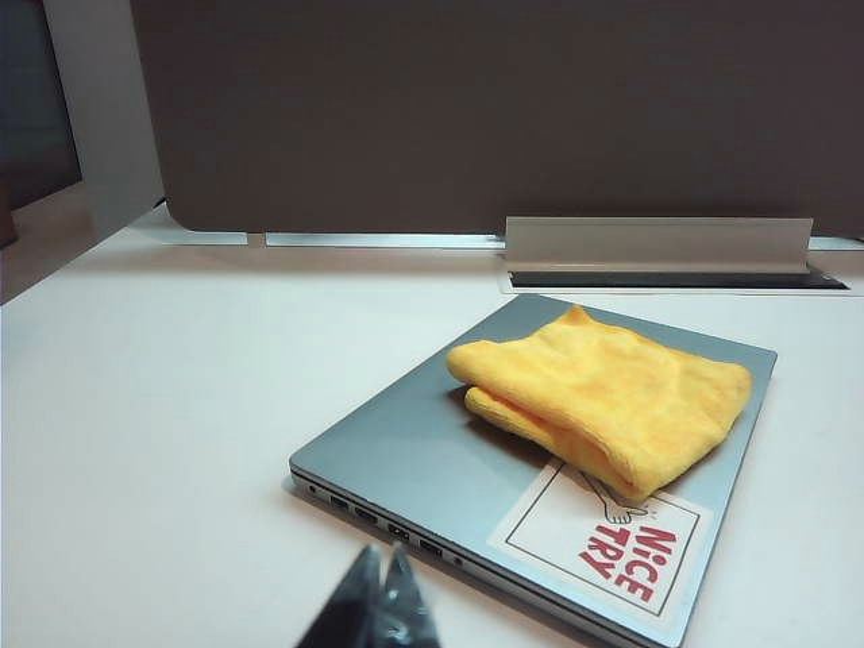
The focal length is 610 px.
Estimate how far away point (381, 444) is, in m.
0.380
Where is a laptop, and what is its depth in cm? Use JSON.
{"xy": [461, 489], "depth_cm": 34.3}
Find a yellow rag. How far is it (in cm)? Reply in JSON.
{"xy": [631, 408], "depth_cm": 38.2}
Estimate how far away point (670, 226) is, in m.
0.761
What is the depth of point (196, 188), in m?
0.776
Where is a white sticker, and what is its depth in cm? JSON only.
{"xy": [610, 546], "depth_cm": 30.6}
